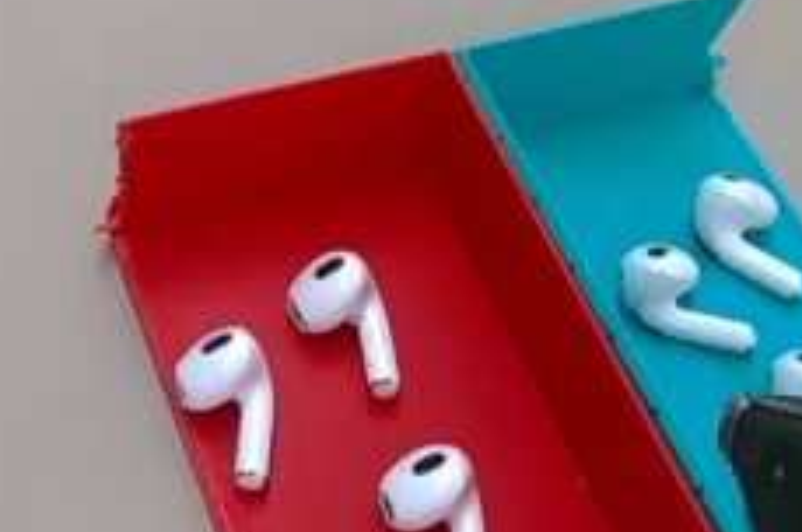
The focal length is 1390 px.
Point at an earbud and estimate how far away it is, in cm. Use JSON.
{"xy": [334, 299], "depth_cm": 26.8}
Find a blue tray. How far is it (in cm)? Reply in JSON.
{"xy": [614, 124], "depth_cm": 30.5}
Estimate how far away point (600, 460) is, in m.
0.253
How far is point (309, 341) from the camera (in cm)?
27.2
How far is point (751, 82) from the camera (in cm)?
31.8
